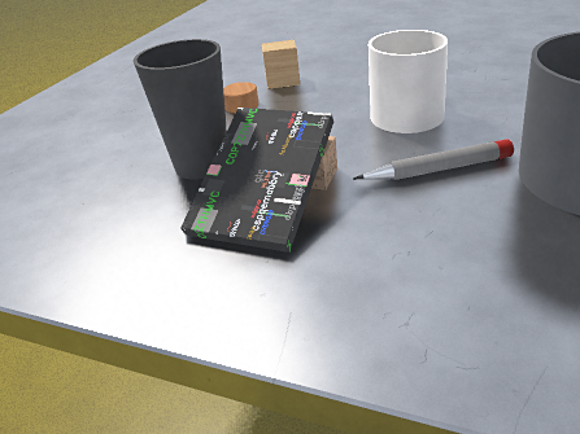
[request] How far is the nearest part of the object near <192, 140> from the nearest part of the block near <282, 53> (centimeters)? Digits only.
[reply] 14.4
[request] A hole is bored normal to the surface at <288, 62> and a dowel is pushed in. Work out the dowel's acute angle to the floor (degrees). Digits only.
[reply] 0
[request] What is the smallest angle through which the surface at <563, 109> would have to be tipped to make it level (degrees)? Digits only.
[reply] 90
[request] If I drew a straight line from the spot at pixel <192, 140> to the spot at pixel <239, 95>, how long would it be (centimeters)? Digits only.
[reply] 13.7
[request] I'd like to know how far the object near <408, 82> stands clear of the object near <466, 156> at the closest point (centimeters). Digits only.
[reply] 6.1
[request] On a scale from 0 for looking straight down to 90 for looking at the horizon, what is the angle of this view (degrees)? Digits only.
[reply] 54
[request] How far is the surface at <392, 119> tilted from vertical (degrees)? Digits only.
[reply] 0
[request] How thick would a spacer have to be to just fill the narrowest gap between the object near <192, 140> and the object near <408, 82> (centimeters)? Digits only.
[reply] 14.0
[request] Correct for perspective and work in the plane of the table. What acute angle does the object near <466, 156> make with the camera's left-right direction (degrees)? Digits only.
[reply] 11
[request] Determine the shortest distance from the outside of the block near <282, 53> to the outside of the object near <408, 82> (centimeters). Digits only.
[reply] 11.6
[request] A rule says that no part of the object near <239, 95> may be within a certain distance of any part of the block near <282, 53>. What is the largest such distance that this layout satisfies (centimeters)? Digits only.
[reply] 3.1
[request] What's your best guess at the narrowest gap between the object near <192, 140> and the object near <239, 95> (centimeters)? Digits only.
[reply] 8.0
